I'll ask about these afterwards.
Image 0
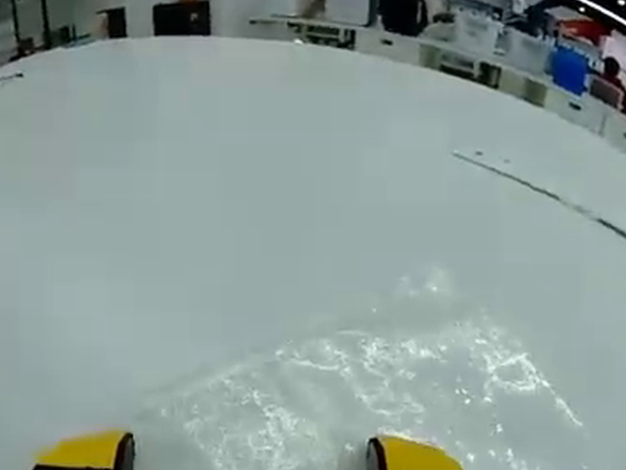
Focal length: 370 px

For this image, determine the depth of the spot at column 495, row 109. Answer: 62.6cm.
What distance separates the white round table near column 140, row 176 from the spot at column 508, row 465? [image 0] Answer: 30.0cm.
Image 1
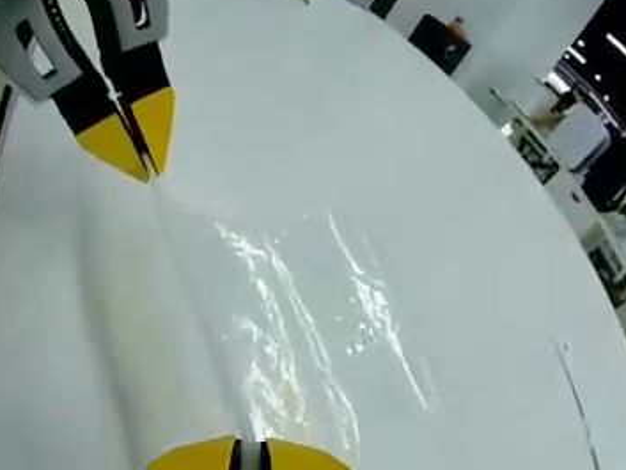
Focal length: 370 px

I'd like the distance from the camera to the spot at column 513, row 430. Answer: 27.6cm.
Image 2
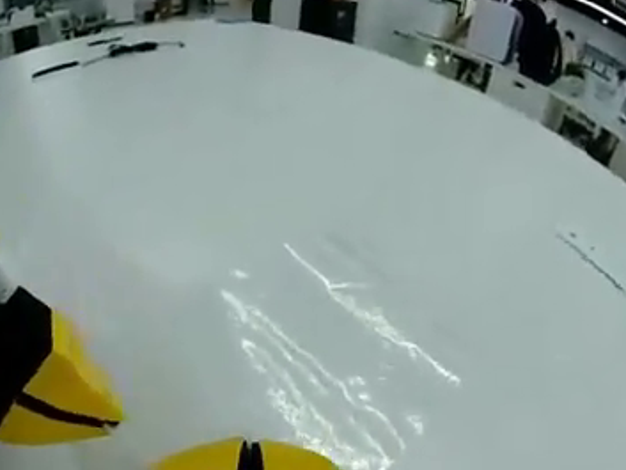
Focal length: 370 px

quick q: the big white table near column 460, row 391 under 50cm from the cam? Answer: Yes.
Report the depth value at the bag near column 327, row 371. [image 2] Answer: 21.0cm.
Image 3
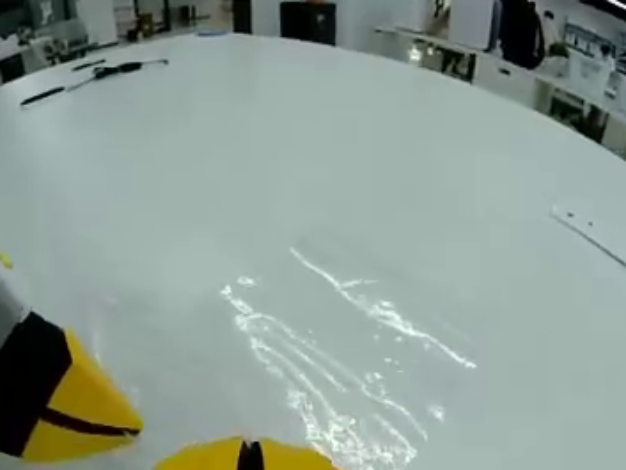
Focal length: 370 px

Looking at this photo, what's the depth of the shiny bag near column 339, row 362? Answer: 22.0cm.
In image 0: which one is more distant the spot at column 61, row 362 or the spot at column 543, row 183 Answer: The spot at column 543, row 183.
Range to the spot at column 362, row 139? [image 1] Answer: 45.0cm.
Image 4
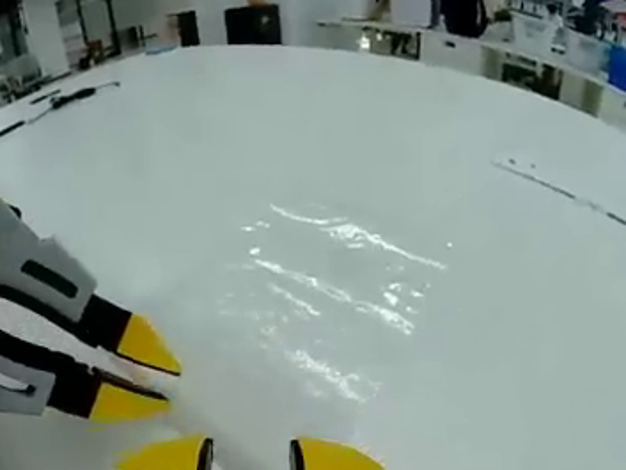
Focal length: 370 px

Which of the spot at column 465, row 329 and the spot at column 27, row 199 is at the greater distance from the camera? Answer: The spot at column 27, row 199.
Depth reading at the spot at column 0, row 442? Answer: 14.4cm.
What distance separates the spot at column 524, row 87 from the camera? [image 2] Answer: 165.8cm.
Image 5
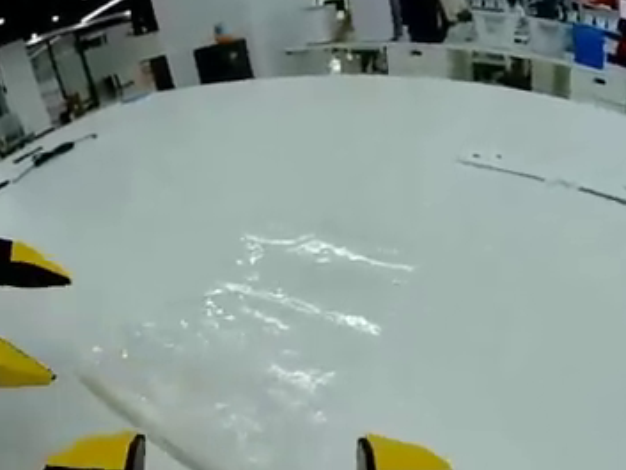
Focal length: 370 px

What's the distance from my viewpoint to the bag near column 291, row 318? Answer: 26.3cm.
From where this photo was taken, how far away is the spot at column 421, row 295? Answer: 27.1cm.
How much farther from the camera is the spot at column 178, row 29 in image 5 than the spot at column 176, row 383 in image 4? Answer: 184.3cm.
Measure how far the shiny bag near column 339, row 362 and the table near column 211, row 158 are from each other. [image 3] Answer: 29.5cm.
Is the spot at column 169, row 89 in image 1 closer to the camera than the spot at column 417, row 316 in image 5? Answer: Yes.
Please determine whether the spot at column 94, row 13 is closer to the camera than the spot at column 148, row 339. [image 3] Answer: No.
